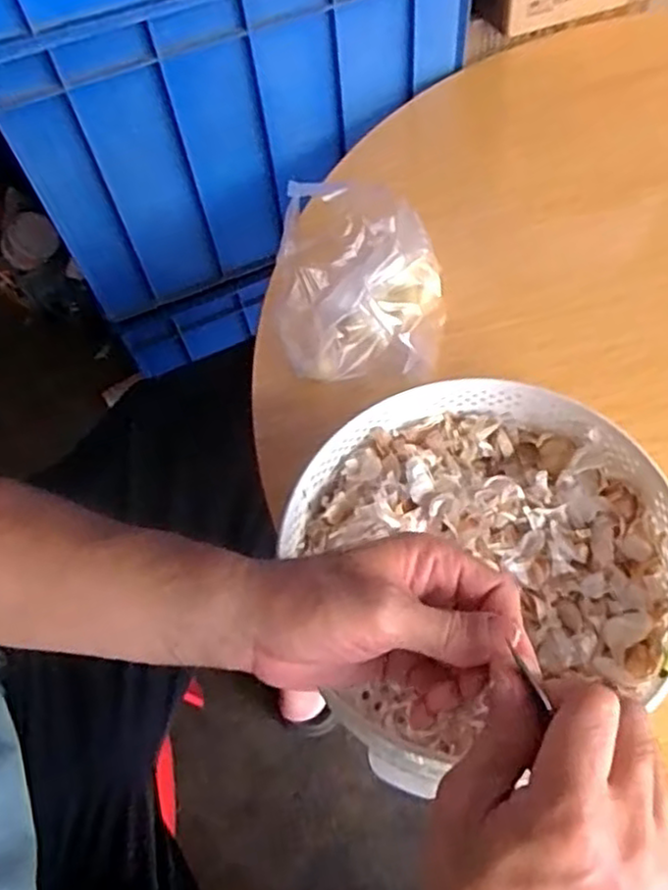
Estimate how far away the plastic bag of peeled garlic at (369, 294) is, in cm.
53.5
